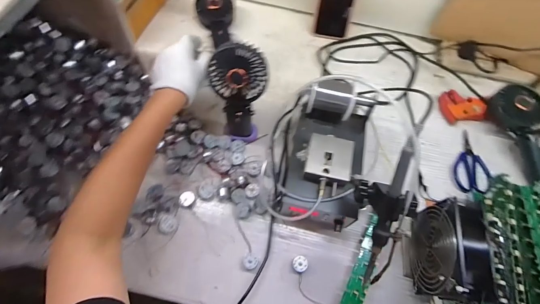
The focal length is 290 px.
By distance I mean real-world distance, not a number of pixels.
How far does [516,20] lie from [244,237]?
66.7 cm

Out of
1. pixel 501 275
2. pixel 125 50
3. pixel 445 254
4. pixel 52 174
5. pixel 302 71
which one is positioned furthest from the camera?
pixel 302 71

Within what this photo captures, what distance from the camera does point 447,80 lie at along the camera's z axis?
0.618 metres

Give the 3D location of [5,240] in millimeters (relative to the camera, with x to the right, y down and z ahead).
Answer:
(-325, 109, 353)

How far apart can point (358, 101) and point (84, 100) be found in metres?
0.448

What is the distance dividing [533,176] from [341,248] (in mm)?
375

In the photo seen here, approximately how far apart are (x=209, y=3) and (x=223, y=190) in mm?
408

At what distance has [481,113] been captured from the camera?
0.547 metres

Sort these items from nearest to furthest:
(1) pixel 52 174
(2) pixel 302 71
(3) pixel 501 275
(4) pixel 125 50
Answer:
(3) pixel 501 275
(1) pixel 52 174
(4) pixel 125 50
(2) pixel 302 71

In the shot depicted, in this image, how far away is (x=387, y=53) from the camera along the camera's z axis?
24.68 inches

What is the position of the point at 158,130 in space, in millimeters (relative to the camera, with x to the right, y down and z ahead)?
(-149, -29, 386)

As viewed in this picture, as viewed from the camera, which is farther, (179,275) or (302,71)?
(302,71)

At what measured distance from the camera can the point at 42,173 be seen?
17.51 inches

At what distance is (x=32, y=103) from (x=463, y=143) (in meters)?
0.755

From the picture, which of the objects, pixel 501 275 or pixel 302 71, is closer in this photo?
pixel 501 275

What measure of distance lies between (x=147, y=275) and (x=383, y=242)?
326 mm

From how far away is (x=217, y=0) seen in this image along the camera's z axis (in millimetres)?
611

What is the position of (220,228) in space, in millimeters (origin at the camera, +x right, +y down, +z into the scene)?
(-78, 119, 448)

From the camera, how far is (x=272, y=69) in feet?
2.101

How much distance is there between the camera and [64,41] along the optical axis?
49.7cm

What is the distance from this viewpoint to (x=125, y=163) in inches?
13.70

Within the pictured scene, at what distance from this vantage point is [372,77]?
60.3 centimetres
